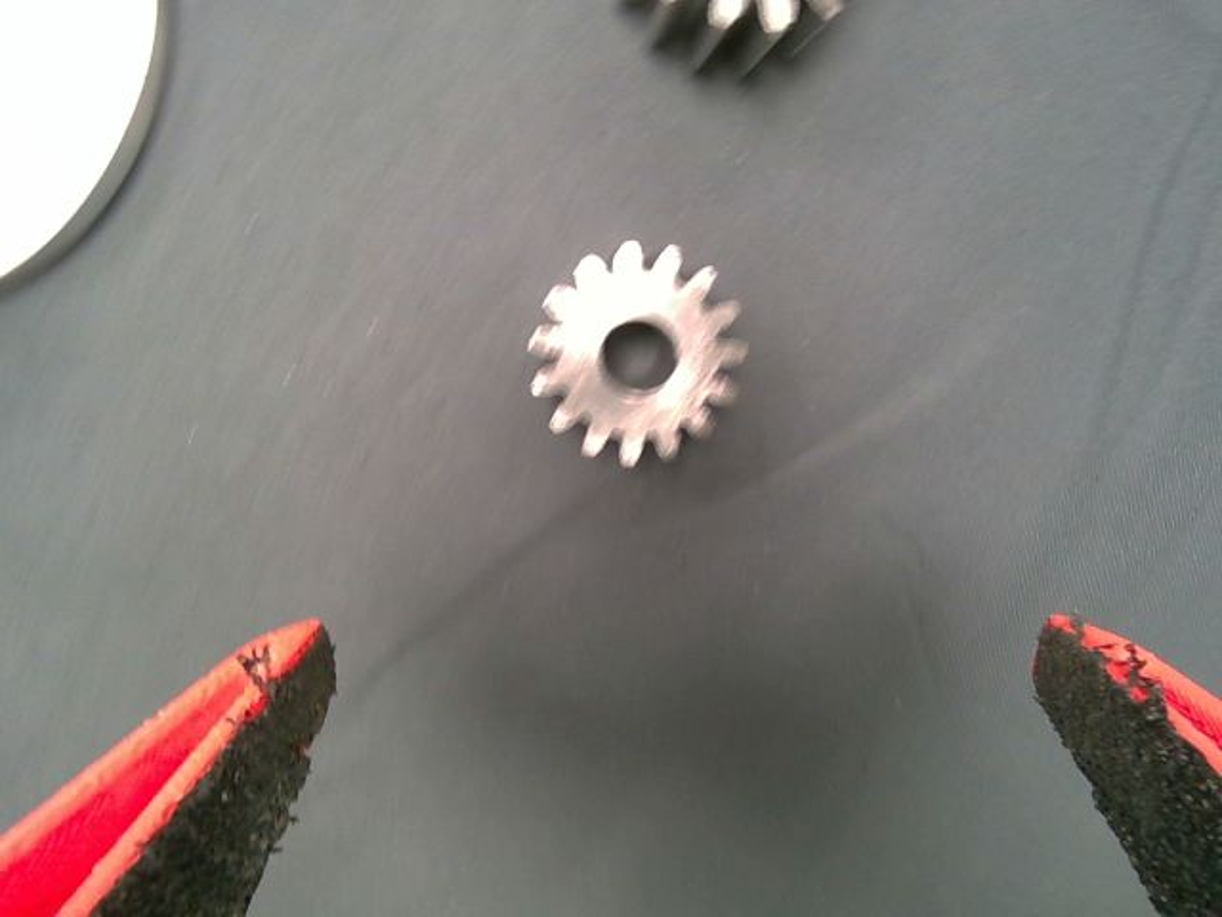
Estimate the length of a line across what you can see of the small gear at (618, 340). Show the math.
True size ~ 3.7 cm
Opposite edges: (552, 292), (710, 406)
Size in pixels = sqrt((710 - 552)**2 + (406 - 292)**2) = 195 px
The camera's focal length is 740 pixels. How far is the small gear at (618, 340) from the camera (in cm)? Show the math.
Depth = focal length * true size / size in pixels = 740 * 3.7 / 195 = 14.0 cm
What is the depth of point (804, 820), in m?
0.184
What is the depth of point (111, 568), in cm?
16.1
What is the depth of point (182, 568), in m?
0.161
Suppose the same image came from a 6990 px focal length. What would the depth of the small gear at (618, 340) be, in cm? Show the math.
Depth = focal length * true size / size in pixels = 6990 * 3.7 / 195 = 132.6 cm
